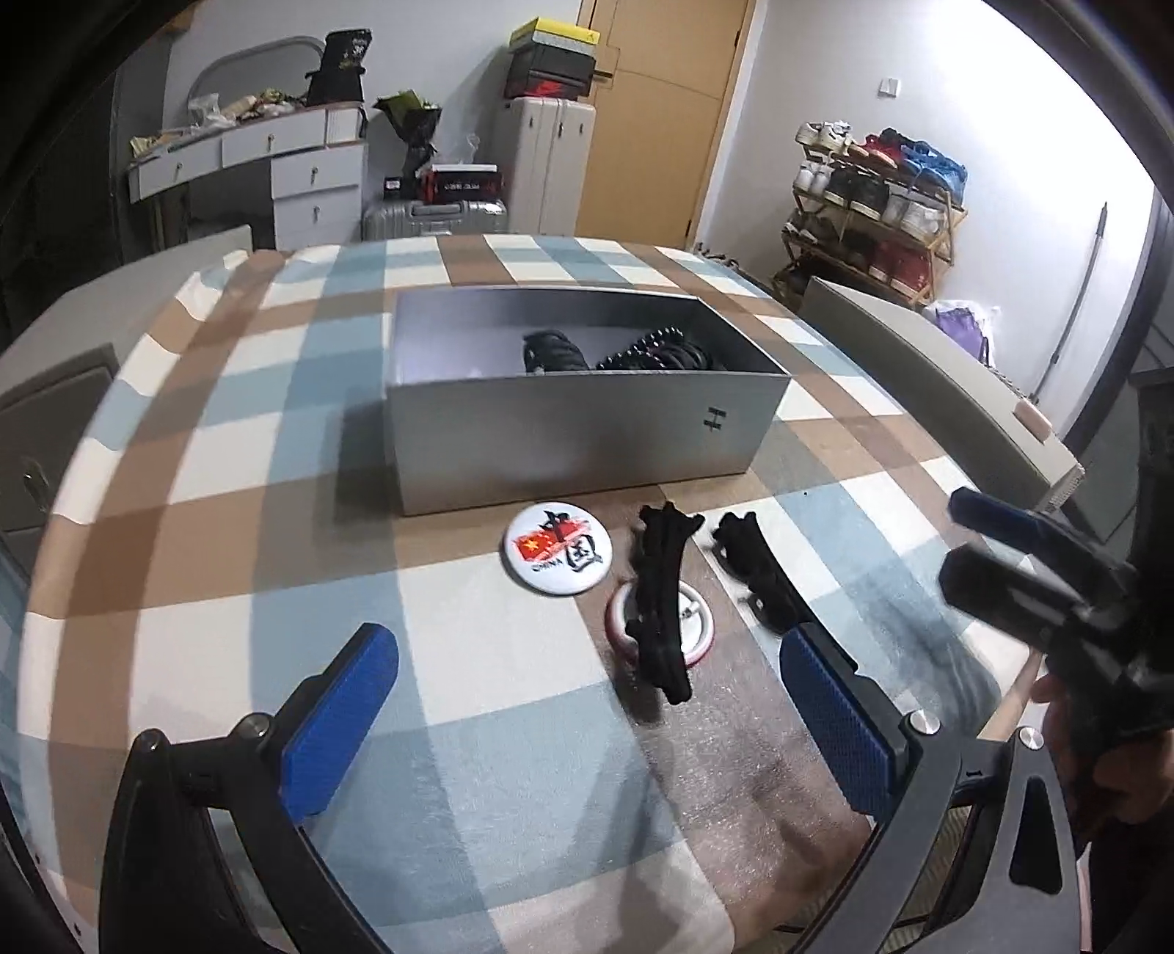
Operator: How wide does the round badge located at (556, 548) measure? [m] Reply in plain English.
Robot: Width-wise, the round badge located at (556, 548) comes in at 0.043 m.
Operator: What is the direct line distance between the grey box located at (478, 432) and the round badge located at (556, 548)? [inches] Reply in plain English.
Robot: The distance from the grey box located at (478, 432) to the round badge located at (556, 548) is 2.1 in.
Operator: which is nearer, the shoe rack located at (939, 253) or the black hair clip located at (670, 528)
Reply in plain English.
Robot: Of the shoe rack located at (939, 253) and the black hair clip located at (670, 528), the camera is closer to the black hair clip.
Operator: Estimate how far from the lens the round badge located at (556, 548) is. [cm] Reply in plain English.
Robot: Measured from the camera, the round badge located at (556, 548) is 17.7 cm away.
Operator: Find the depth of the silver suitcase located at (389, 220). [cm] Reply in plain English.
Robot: The estimated depth of the silver suitcase located at (389, 220) from the camera is 110.3 cm.
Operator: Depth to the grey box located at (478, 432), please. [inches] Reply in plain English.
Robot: The grey box located at (478, 432) lies at roughly 6.5 in from the camera.
